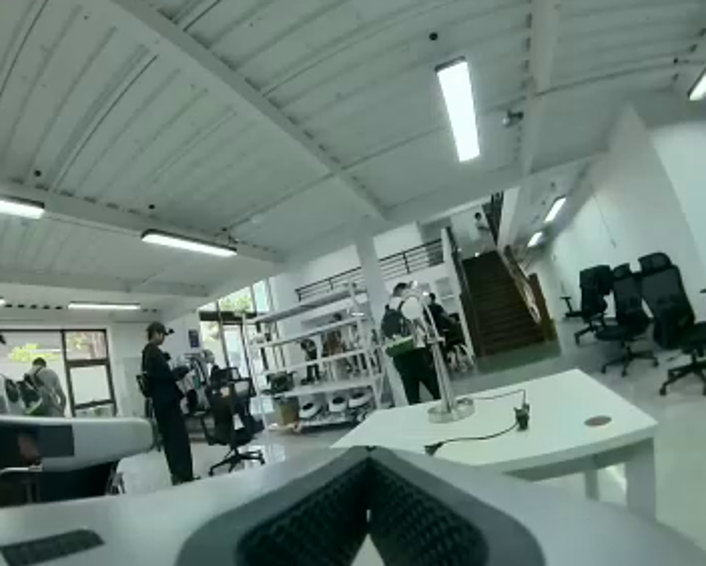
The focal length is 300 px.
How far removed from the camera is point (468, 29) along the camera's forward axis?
66.27 inches

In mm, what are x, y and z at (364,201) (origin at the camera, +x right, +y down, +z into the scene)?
(129, -985, 3613)

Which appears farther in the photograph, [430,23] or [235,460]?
[235,460]

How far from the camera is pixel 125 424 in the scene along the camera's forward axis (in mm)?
147

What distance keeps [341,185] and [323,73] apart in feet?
4.288

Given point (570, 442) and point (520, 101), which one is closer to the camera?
point (570, 442)

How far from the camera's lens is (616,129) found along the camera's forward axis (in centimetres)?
271.1

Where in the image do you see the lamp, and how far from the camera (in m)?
(446, 388), 0.880 m

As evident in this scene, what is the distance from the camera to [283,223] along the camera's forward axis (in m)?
4.059

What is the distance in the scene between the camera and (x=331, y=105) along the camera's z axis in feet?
7.423

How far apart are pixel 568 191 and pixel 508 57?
11.963 feet

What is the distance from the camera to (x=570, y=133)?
117.05 inches

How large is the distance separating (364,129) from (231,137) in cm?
115.5

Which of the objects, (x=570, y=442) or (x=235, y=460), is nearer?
(x=570, y=442)

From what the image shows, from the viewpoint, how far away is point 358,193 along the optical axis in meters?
3.449

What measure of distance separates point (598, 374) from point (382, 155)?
3396 millimetres

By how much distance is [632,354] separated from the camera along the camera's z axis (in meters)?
2.562

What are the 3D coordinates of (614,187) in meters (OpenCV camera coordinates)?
(3.488, -1.342, 3.204)
